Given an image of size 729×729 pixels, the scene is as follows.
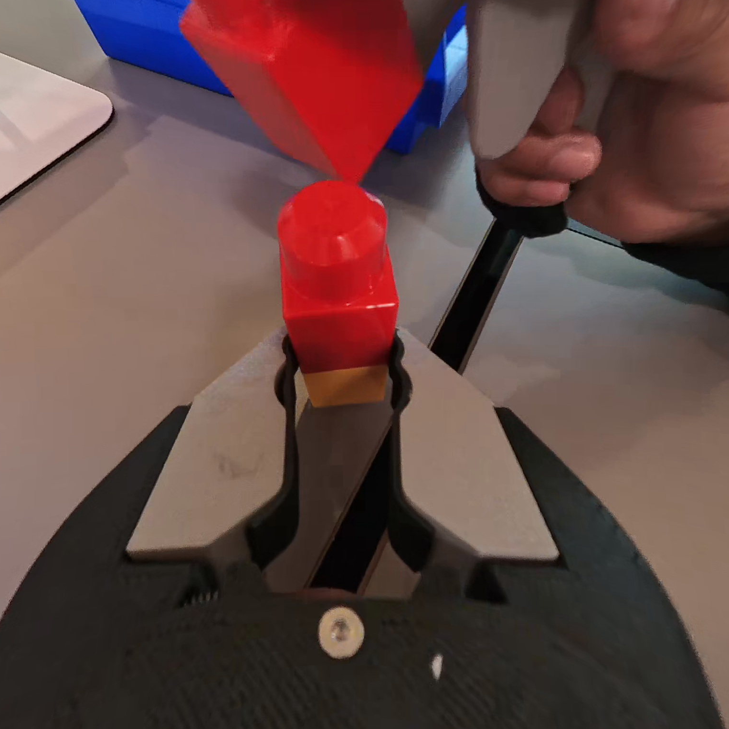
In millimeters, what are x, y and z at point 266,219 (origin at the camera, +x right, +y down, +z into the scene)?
(-59, -86, 227)

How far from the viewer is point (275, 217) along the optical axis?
22.8 centimetres

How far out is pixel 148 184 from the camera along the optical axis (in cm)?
23.6

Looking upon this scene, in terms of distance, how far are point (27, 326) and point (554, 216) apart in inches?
10.03

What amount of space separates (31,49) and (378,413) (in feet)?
1.358

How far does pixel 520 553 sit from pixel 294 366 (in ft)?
0.276

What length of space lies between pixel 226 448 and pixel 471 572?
0.172 ft

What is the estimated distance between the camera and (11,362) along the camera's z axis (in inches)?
6.96

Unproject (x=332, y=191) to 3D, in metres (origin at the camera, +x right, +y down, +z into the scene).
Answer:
(-0.008, -0.041, 0.092)

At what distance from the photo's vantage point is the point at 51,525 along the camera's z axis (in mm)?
147

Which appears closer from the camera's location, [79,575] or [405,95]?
[79,575]

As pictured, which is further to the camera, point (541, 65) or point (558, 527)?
point (541, 65)

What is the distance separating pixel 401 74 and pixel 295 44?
0.105 feet

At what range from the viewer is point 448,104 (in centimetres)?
22.8

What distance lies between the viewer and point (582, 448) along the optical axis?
6.84 inches

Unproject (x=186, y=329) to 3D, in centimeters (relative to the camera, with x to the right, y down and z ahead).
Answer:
(-9.1, -1.8, 19.0)

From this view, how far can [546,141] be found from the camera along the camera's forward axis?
0.437 ft

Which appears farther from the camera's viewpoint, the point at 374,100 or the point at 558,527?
the point at 374,100

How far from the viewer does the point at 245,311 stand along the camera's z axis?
19.7 centimetres

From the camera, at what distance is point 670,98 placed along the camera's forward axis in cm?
12.2

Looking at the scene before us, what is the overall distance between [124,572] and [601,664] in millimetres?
69
